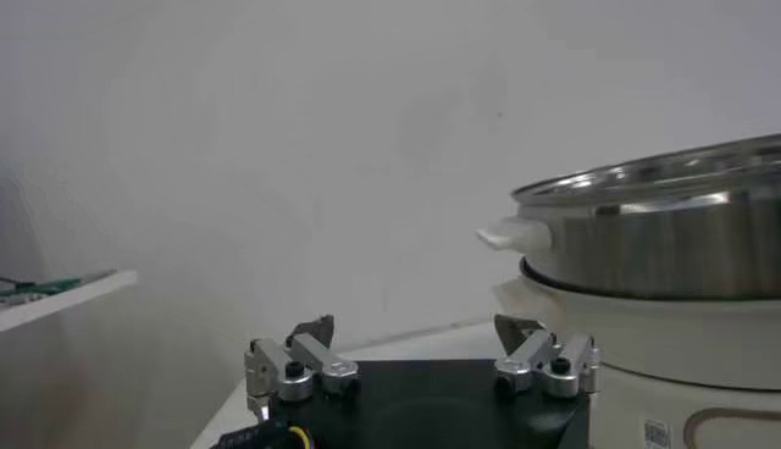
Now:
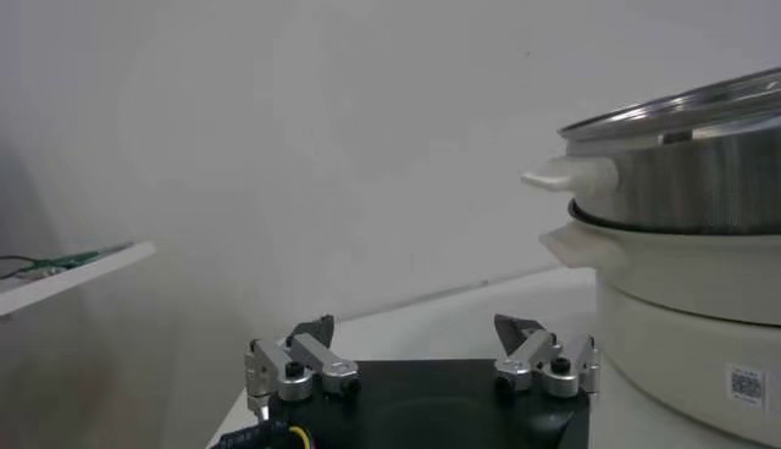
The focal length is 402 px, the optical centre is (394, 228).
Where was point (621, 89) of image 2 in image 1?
[586, 148]
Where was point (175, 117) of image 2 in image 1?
[168, 151]
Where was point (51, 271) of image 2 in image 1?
[33, 297]
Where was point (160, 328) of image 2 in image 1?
[135, 354]
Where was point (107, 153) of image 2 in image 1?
[100, 181]
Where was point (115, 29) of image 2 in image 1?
[119, 68]
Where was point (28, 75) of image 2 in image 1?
[32, 105]
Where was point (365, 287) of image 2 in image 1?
[340, 322]
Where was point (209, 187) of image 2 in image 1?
[195, 218]
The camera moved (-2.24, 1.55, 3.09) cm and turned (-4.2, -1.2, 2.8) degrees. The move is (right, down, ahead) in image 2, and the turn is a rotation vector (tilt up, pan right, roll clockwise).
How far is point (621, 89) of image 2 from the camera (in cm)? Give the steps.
Same point in image 1: (586, 148)
Lens distortion: small
With the camera's turn undone = (586, 148) rotated by (4.2, 1.2, -2.8) degrees = (595, 106)
Parallax in x = 595 - 621 = -26 px
Pixels from centre = 595 - 394 = 201 px
Depth = (focal length × move right - pixels from centre × move ahead) / parallax = (402 × (-2.24) - 201 × 3.09) / (-26) = (-900.48 - 621.09) / (-26) = -1521.57 / (-26) = 58.5 cm
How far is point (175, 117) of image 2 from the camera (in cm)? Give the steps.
Same point in image 1: (168, 151)
Lens distortion: small
With the camera's turn undone = (168, 151) rotated by (4.2, 1.2, -2.8) degrees = (171, 132)
Parallax in y = 132 - 117 = 15 px
Pixels from centre = 132 - 228 = -96 px
Depth = (focal length × move down - pixels from centre × move ahead) / parallax = (402 × 1.55 - (-96) × 3.09) / 15 = (623.1 - (-296.64)) / 15 = 919.74 / 15 = 61.3 cm
